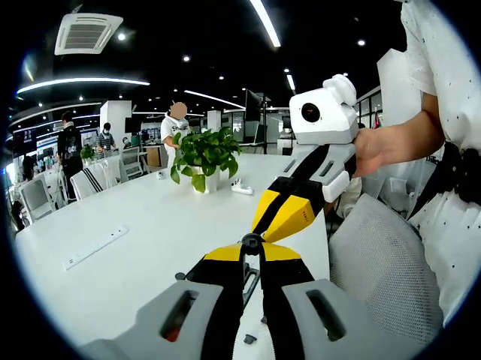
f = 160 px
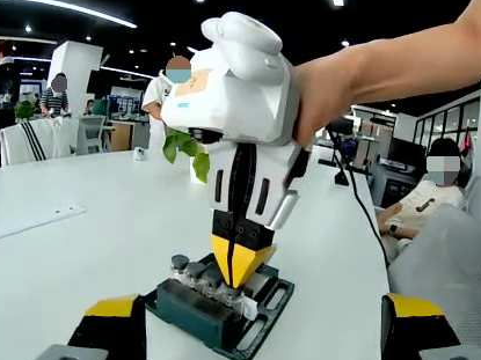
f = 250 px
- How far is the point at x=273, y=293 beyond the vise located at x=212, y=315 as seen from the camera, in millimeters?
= 99
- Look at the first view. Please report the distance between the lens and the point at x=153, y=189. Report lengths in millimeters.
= 757
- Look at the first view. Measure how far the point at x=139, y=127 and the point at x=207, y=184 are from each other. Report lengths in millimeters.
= 3815
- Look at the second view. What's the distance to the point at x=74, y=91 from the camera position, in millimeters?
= 4275
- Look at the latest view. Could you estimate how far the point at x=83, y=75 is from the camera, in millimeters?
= 4355
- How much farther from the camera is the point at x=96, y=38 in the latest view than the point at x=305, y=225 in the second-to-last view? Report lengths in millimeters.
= 4018
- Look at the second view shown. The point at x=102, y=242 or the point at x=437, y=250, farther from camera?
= point at x=102, y=242
